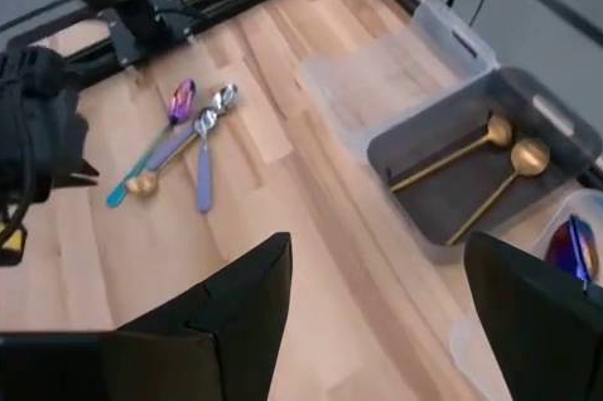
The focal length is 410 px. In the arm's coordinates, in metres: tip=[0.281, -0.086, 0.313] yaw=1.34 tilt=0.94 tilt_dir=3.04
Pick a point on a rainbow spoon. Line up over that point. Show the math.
Rainbow spoon: pixel (573, 250)
Spot straight below the gripper: (415, 383)
Error right in the picture ≈ 0.156 m
Error up in the picture ≈ 0.105 m
Picture right, in the arm's axes = (cos(yaw), sin(yaw)) = (cos(1.34), sin(1.34)) = (0.229, 0.973)
Picture up, in the arm's axes = (-sin(yaw), cos(yaw)) = (-0.973, 0.229)
Move = error right × picture right + error up × picture up = 0.156 × (0.229, 0.973) + 0.105 × (-0.973, 0.229) = (-0.066, 0.176) m
Target = tip + move = (0.281, -0.086) + (-0.066, 0.176) = (0.215, 0.090) m
Distance to move = √((-0.066)² + 0.176²) = 0.188 m
Lined up already (within 0.02 m)? 0.188 ≥ 0.02, so no
